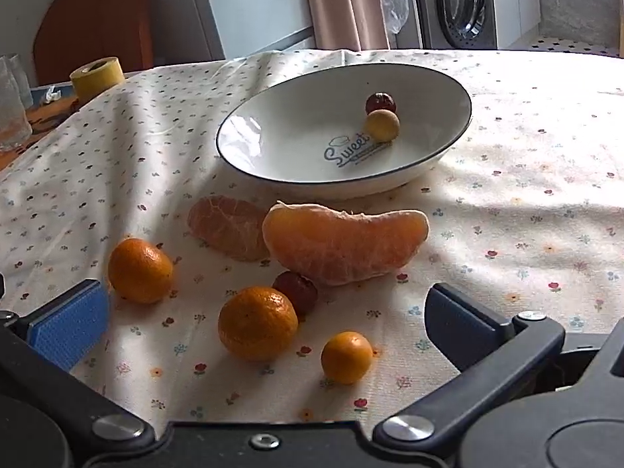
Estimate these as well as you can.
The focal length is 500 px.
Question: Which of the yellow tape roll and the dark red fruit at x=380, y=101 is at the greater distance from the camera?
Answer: the yellow tape roll

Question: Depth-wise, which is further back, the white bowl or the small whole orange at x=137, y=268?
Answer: the white bowl

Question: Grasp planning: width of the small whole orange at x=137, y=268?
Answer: 42 mm

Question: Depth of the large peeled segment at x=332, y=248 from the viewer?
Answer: 269 mm

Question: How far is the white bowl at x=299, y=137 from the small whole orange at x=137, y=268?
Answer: 207 mm

